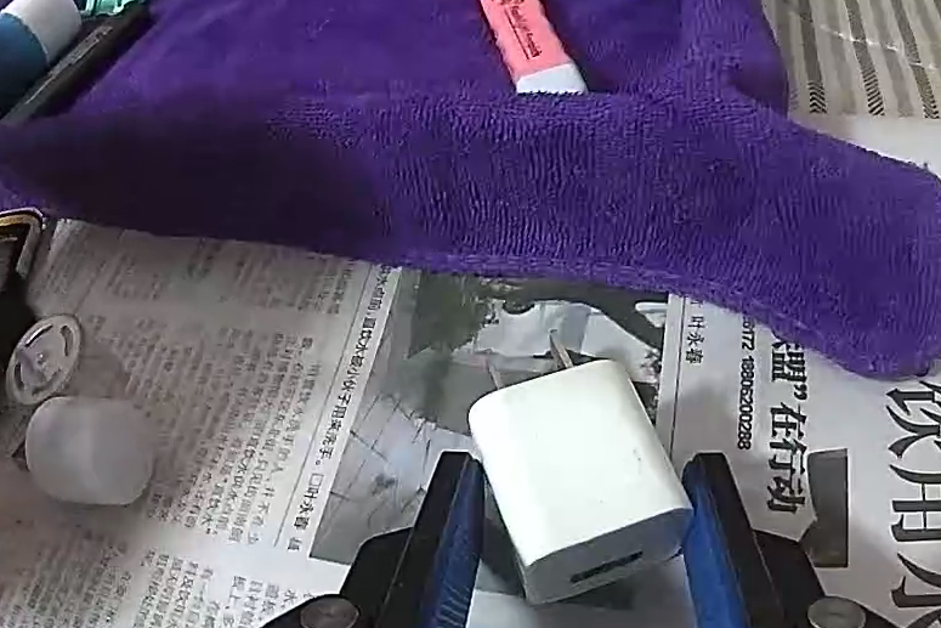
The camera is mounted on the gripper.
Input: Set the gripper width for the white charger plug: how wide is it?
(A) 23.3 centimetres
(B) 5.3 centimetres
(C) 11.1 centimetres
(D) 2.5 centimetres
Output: D
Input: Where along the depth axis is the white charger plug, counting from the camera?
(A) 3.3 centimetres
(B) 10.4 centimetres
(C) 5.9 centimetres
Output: B
